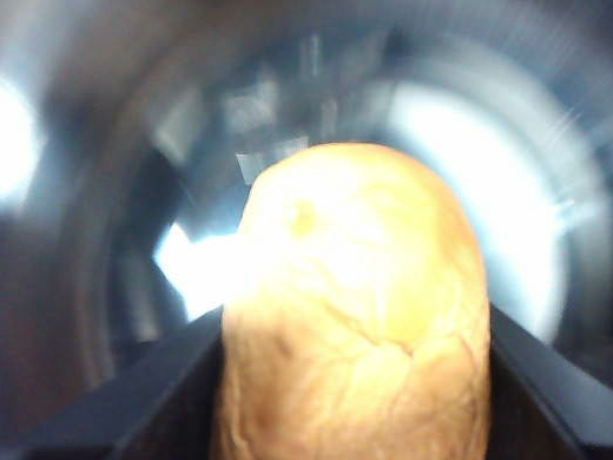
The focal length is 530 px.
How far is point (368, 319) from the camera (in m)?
0.079
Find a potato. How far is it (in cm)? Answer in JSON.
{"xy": [356, 308], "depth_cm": 7.9}
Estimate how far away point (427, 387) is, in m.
0.079
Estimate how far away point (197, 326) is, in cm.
9.2
